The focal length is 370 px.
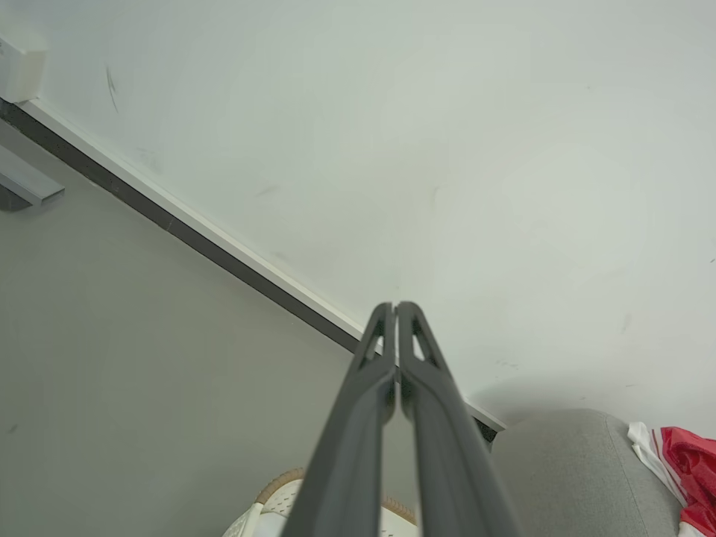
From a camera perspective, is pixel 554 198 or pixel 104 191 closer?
pixel 554 198

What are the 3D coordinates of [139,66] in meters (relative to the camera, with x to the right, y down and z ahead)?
(-0.311, -0.289, 0.538)

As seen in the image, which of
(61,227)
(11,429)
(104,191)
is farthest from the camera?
(104,191)

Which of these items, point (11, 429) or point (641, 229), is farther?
point (641, 229)

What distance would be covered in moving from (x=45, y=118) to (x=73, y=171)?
0.08m

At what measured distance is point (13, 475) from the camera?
371 mm

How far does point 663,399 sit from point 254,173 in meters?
0.92

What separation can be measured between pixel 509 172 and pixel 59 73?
2.252 feet

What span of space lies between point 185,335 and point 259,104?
1.203ft

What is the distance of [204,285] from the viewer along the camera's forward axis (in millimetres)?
657

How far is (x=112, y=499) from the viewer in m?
0.40

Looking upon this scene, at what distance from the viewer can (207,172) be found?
2.000 feet

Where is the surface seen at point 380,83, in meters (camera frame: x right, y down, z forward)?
(0.031, -0.247, 0.490)

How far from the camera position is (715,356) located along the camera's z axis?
0.61 metres

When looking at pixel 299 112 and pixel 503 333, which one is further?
pixel 503 333

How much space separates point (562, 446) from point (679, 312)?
31.4 cm

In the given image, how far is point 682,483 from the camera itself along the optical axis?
1.510 ft

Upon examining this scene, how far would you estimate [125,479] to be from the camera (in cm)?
42.1

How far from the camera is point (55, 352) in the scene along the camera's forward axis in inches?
18.22

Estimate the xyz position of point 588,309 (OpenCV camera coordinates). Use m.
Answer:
(0.413, 0.074, 0.610)

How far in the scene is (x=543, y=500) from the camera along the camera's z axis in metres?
0.52

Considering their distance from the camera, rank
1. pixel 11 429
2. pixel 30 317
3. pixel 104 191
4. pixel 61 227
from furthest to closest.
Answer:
pixel 104 191
pixel 61 227
pixel 30 317
pixel 11 429

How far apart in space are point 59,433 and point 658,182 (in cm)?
83.2
